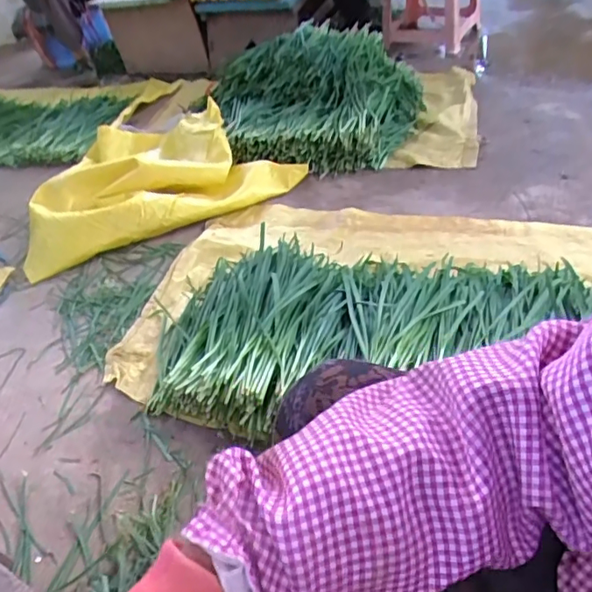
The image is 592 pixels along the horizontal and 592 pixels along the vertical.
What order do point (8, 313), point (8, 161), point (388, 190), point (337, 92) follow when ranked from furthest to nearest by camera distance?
point (8, 161) → point (337, 92) → point (388, 190) → point (8, 313)

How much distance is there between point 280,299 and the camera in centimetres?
86.5

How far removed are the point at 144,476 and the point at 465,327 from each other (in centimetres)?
51.0

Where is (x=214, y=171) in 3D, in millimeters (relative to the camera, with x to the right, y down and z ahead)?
(-189, -291, 1272)

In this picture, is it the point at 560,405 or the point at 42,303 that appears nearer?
the point at 560,405

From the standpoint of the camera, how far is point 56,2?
173.0 centimetres

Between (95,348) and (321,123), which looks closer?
(95,348)

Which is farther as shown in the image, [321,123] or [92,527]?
[321,123]

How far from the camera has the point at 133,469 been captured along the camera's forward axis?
80.4 centimetres

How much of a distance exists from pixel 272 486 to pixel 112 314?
829 mm

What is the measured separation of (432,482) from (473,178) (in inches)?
43.40

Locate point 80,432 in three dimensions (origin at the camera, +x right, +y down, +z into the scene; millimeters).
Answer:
(-345, 218, 872)

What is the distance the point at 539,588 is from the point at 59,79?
2227 millimetres

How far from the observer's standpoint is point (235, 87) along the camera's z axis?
4.596ft

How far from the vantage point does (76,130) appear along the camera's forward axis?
4.954 ft

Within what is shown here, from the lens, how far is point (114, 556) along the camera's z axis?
2.334 feet

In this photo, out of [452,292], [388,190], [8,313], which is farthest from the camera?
[388,190]

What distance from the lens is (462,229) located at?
44.65 inches

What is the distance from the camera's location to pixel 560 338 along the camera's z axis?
1.118ft

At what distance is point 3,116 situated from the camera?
1.817 meters

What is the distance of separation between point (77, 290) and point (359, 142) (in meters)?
0.736

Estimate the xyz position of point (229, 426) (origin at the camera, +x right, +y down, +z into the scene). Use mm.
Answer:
(-100, 196, 823)

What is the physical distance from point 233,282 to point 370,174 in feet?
1.834
